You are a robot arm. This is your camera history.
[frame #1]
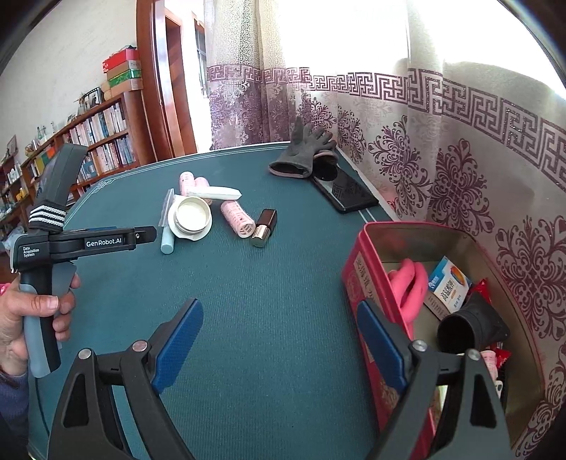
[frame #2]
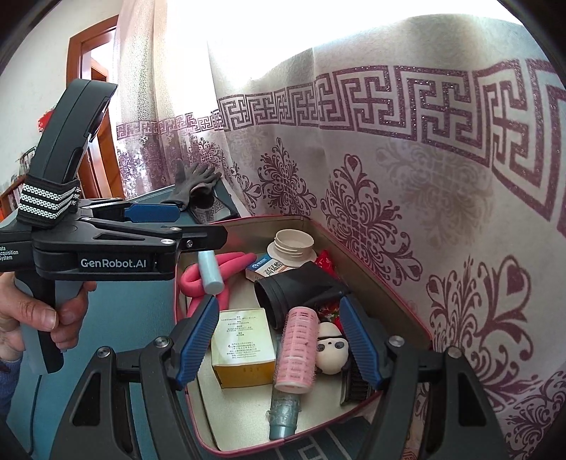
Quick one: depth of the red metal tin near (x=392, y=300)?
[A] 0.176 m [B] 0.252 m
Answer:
[A] 0.176 m
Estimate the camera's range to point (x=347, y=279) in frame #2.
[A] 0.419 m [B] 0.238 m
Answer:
[B] 0.238 m
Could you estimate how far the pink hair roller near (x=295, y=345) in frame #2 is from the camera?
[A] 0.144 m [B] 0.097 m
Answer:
[A] 0.144 m
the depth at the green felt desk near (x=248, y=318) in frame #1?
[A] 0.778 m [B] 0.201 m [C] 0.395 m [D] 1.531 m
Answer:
[B] 0.201 m
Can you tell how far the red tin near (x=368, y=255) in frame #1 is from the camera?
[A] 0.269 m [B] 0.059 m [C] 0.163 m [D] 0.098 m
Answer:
[C] 0.163 m
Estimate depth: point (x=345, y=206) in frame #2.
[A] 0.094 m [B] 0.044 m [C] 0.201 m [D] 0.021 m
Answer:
[C] 0.201 m
